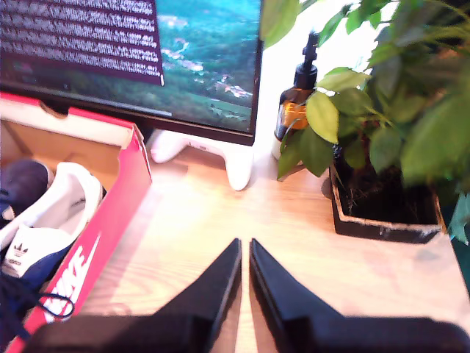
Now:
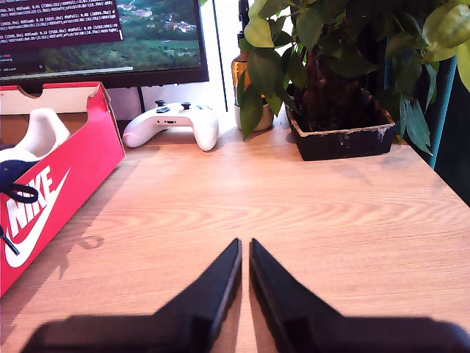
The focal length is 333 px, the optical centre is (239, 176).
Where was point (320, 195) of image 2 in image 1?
[346, 296]
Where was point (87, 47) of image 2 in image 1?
[120, 82]
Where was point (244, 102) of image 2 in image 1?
[287, 148]
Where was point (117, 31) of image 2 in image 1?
[159, 75]
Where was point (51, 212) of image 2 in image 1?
[83, 286]
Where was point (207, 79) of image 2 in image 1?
[252, 144]
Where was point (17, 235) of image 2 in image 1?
hidden
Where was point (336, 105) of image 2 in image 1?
[386, 172]
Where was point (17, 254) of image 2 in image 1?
hidden
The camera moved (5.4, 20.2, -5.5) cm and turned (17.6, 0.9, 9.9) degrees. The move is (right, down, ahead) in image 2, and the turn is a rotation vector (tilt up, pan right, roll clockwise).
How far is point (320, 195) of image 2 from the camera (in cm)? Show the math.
Match in image 1: (346, 296)
Lens distortion: small
Without the rotation = (346, 296) rotated by (-17.6, -0.9, -9.9) degrees = (390, 404)
Shift in y = 404 - 195 = 209 px
Pixels from centre = 404 - 176 = 228 px
Depth = (focal length * move down - pixels from centre * move ahead) / shift = (333 * 20.2 - 228 * (-5.5)) / 209 = (6726.6 - (-1254)) / 209 = 7980.6 / 209 = 38.2 cm
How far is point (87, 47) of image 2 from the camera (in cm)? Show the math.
Match in image 1: (120, 82)
Lens distortion: small
Without the rotation = (120, 82) rotated by (-17.6, -0.9, -9.9) degrees = (112, 208)
Shift in y = 208 - 47 = 161 px
Pixels from centre = 208 - 176 = 32 px
Depth = (focal length * move down - pixels from centre * move ahead) / shift = (333 * 20.2 - 32 * (-5.5)) / 161 = (6726.6 - (-176)) / 161 = 6902.6 / 161 = 42.9 cm
